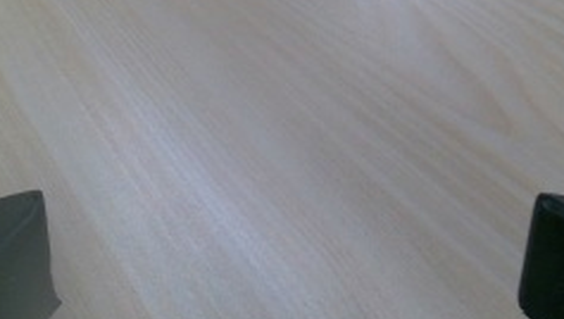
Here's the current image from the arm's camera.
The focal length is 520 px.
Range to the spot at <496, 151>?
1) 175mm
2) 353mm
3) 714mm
1
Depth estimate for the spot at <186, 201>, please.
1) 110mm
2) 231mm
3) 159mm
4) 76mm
3
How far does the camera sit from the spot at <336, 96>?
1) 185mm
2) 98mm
1
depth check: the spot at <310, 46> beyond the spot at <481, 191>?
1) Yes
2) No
1
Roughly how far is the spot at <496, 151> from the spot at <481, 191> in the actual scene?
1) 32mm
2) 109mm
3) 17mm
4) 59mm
3
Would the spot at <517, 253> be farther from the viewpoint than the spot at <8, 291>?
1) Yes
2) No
1
